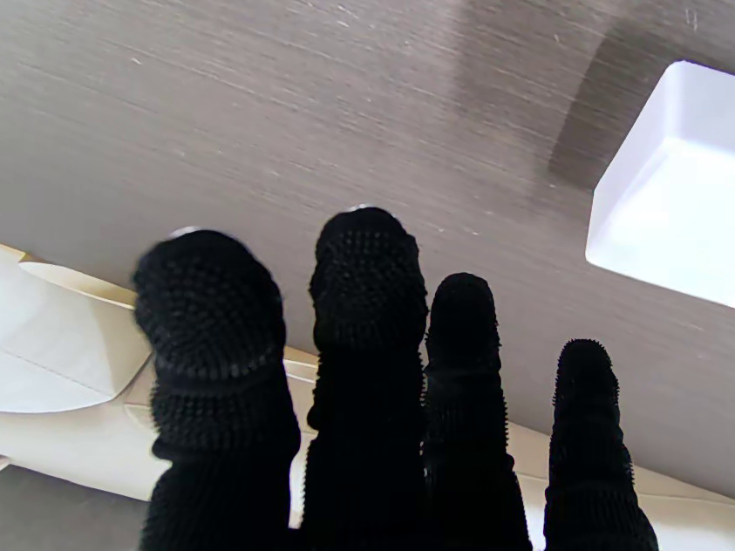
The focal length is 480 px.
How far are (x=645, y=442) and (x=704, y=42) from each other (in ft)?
1.093

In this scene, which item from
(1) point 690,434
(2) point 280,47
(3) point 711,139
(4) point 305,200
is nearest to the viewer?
(3) point 711,139

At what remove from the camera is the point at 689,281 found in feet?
0.442

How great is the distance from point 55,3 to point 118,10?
0.026 m

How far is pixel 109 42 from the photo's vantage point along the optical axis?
184mm

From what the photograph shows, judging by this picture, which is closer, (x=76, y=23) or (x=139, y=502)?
(x=76, y=23)

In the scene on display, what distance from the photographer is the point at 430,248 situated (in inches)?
8.86

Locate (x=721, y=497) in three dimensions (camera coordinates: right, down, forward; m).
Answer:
(0.320, 0.202, 0.394)

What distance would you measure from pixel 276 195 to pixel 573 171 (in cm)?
13.7

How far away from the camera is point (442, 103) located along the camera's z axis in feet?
0.495

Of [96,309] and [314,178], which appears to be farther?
[96,309]

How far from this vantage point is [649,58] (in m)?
0.114

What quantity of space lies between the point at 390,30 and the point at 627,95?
0.070 meters

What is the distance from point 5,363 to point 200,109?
0.334 meters

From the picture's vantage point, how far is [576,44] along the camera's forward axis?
0.390 ft

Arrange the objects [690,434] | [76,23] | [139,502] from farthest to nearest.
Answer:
1. [139,502]
2. [690,434]
3. [76,23]

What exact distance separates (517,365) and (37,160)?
0.309 metres

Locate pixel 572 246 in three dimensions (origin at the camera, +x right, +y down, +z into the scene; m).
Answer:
(0.084, -0.012, 0.187)

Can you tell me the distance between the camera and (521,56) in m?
0.127

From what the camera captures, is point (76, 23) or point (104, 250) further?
point (104, 250)

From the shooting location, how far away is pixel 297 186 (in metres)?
0.219

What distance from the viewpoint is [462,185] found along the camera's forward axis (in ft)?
0.591

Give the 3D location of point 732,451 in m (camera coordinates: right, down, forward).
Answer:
(0.255, 0.123, 0.303)
